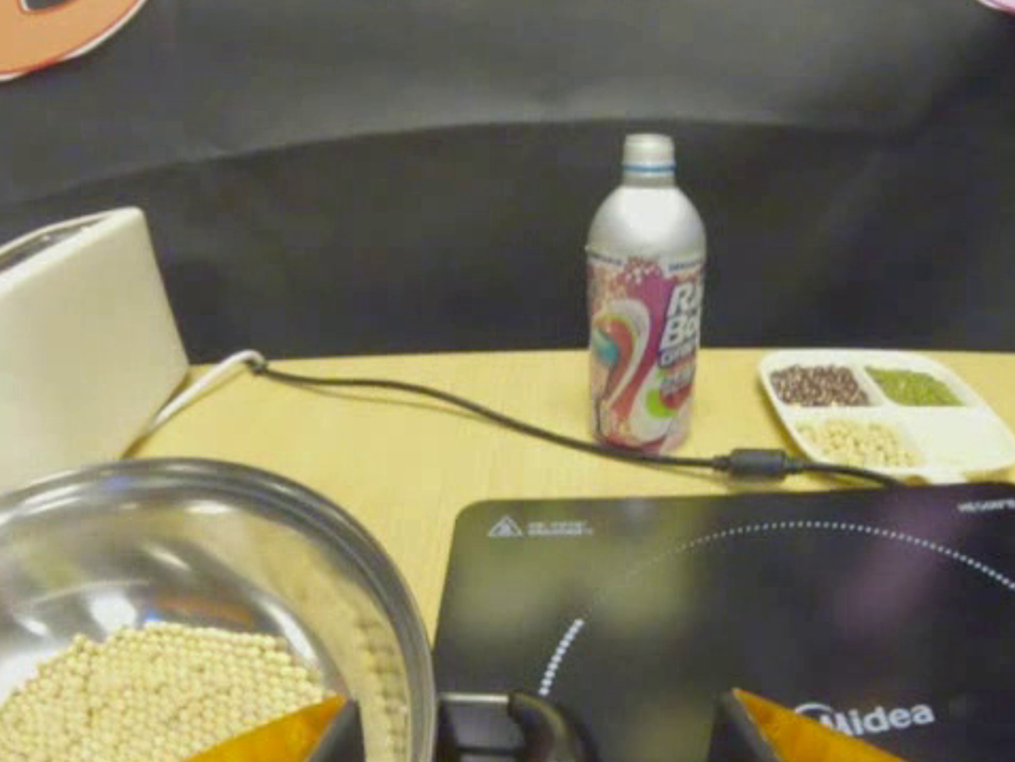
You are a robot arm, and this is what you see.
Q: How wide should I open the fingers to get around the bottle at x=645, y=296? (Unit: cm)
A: 6.2 cm
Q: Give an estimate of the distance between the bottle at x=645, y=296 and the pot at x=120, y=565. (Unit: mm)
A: 296 mm
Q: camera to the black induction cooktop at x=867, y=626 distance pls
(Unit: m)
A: 0.216 m
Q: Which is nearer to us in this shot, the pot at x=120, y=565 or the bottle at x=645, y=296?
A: The pot
